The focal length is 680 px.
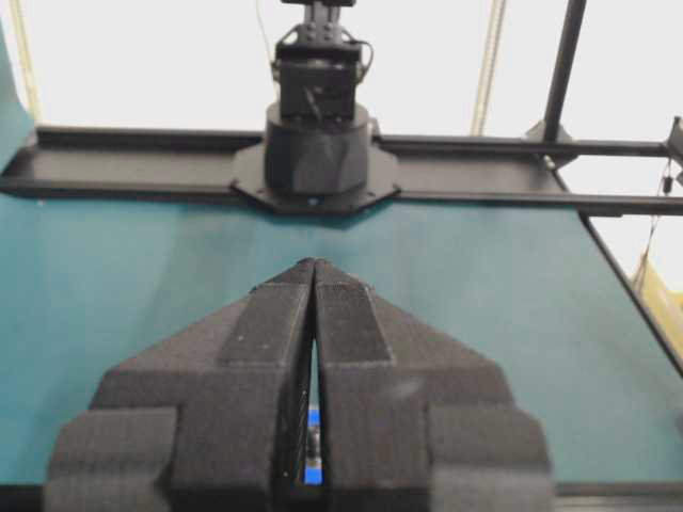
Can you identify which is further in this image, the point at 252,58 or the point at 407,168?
the point at 252,58

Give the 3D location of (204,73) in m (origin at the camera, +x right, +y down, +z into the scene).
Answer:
(-0.242, -0.347, 1.316)

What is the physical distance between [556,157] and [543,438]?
0.938m

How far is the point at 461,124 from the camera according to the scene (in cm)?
140.5

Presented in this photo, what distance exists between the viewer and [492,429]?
0.063m

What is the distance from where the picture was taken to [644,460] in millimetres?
481

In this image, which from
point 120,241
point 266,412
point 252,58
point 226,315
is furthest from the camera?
point 252,58

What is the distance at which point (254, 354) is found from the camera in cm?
7.6

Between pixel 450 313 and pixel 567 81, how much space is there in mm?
456

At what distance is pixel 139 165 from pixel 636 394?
2.052ft

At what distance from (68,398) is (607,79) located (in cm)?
118.4

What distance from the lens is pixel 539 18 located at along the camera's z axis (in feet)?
4.203

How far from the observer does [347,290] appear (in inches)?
4.08

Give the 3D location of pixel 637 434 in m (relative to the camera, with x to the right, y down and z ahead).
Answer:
(0.229, 0.136, 0.502)

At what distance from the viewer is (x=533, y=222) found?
2.548 ft

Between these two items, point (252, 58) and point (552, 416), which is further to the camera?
point (252, 58)

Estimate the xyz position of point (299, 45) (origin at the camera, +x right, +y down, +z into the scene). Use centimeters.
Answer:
(-2.9, -19.9, 65.5)

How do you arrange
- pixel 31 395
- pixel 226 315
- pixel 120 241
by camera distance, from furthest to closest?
pixel 120 241 → pixel 31 395 → pixel 226 315

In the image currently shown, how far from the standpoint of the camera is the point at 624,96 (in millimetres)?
1342

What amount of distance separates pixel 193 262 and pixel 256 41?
723 millimetres

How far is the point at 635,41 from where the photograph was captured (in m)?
1.303

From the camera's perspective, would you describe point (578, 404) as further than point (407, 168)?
No

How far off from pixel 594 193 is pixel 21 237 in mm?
660
